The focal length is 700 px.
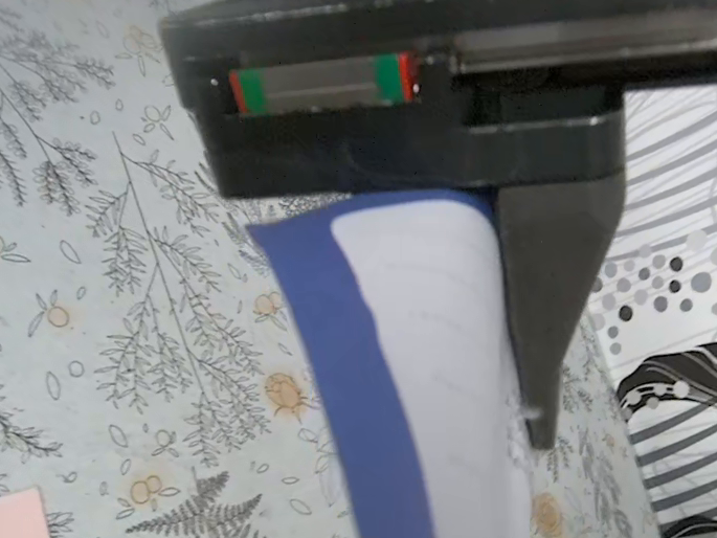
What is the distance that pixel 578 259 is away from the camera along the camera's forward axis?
0.11 metres

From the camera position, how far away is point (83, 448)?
311 mm

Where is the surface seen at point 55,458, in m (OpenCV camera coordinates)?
(-0.120, 0.074, 0.304)

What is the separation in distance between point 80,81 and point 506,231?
316 mm

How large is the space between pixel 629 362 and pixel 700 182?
145 millimetres

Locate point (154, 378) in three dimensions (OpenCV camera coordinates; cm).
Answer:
(-9.1, 4.8, 33.9)

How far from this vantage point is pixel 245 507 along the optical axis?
0.34m

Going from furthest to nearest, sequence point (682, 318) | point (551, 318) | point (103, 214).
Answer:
point (682, 318) → point (103, 214) → point (551, 318)

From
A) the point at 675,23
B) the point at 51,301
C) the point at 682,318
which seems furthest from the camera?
the point at 682,318

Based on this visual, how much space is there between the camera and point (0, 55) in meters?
0.36

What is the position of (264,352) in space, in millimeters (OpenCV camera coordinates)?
(-46, 42, 374)

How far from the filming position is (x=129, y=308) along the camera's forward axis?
0.34 m

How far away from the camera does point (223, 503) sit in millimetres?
332

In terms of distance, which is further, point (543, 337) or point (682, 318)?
point (682, 318)

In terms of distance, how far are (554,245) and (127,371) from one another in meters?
0.26

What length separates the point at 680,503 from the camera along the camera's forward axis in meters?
0.52

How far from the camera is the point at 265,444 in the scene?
354 mm

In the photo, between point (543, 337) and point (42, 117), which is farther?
point (42, 117)

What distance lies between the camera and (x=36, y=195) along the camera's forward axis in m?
0.34

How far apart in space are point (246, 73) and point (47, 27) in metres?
0.30

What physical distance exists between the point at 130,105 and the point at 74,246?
0.08 m

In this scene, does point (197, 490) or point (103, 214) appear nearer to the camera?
point (197, 490)
